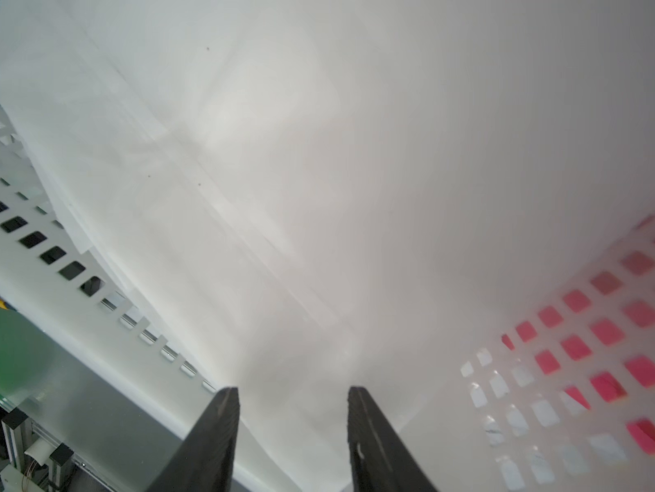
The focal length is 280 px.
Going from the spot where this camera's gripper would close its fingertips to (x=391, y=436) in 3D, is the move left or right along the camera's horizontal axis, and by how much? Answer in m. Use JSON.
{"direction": "right", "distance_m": 0.027}

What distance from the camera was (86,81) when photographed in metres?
0.102

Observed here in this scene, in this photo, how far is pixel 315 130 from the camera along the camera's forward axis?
0.118 metres

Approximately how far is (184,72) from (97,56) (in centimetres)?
3.8

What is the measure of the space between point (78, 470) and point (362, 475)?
758mm

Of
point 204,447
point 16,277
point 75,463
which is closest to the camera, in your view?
point 204,447

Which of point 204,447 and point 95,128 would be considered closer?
point 204,447

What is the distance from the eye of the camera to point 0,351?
37.1cm

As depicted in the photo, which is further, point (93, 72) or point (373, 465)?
point (93, 72)

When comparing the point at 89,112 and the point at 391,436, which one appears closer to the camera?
the point at 391,436

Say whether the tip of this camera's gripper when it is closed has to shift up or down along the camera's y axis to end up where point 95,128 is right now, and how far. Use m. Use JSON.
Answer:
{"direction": "up", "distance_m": 0.096}

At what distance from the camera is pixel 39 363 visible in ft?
1.149

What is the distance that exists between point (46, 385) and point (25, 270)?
46.5 cm

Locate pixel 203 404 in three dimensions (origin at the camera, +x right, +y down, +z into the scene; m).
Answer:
(-0.051, 0.060, 0.106)

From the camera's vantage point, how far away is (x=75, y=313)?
0.097 m

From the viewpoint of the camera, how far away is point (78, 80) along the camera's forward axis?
10.2cm

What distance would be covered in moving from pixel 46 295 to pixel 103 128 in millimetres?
66

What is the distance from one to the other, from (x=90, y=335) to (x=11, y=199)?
6.9cm

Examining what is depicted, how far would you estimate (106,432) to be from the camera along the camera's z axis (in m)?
0.385

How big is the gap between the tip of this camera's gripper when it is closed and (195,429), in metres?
0.035

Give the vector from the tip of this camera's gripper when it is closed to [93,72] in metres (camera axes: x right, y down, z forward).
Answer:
(-0.086, -0.118, 0.008)

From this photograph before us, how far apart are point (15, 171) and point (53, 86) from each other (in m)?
0.040

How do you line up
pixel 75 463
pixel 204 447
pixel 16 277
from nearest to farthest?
pixel 204 447 < pixel 16 277 < pixel 75 463

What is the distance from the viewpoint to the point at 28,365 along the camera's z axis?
36.4 centimetres

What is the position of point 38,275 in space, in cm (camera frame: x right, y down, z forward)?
(-11.6, 1.1, 9.7)

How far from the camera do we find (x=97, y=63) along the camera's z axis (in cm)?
10.3

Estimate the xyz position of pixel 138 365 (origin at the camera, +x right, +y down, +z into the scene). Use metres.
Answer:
(-0.075, 0.044, 0.100)
